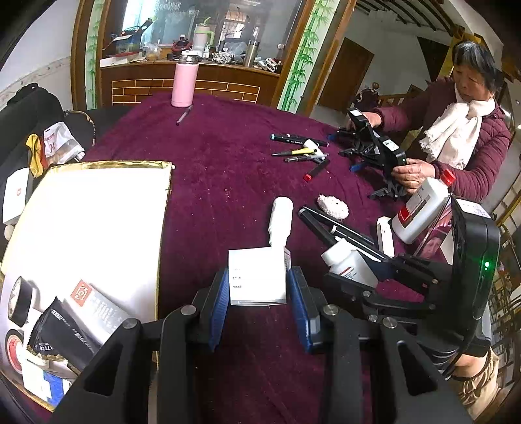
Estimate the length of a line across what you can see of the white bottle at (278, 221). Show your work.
Real span ≈ 3.0 cm
Opposite edges: (270, 220), (291, 223)
Span in the image = sqrt((291 - 270)^2 + (223 - 220)^2) = 21 px
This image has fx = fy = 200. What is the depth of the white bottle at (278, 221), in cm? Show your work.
Distance = focal length * real span / span in the image = 200 * 3.0 / 21 = 28.6 cm
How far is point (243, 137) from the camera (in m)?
0.458
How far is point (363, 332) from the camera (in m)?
0.066
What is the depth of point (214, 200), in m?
0.296
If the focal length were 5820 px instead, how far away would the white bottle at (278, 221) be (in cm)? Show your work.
Distance = focal length * real span / span in the image = 5820 * 3.0 / 21 = 831.4 cm
